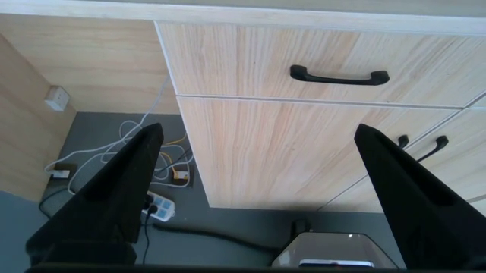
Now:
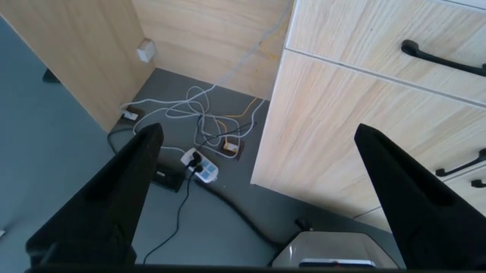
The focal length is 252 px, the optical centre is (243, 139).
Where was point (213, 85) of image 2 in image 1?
[144, 114]
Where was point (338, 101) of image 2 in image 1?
[255, 128]
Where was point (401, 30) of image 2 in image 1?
[283, 58]
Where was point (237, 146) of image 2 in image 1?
[187, 172]
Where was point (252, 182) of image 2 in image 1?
[211, 206]
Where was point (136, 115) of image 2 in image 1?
[67, 171]
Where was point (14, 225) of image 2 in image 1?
out of view
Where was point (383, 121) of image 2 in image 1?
[306, 134]
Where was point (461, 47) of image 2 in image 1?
[345, 62]
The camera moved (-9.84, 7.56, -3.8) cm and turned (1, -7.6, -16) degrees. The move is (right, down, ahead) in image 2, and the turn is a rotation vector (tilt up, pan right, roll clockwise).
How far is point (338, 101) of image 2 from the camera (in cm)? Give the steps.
Same point in image 1: (255, 128)
Lens distortion: small
With the camera's turn undone = (255, 128) rotated by (-1, 7.6, 16) degrees = (290, 141)
Parallax in x = 290 - 338 = -48 px
Pixels from centre = 290 - 243 = 47 px
Depth = (focal length * move right - pixels from centre * move ahead) / parallax = (252 * (-9.84) - 47 * (-3.8)) / (-48) = (-2479.68 - (-178.6)) / (-48) = -2301.08 / (-48) = 47.9 cm
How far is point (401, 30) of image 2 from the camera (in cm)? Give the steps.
Same point in image 1: (283, 58)
Lens distortion: small
With the camera's turn undone = (283, 58) rotated by (-1, 7.6, 16) degrees = (339, 79)
Parallax in x = 339 - 401 = -62 px
Pixels from centre = 339 - 243 = 96 px
Depth = (focal length * move right - pixels from centre * move ahead) / parallax = (252 * (-9.84) - 96 * (-3.8)) / (-62) = (-2479.68 - (-364.8)) / (-62) = -2114.88 / (-62) = 34.1 cm
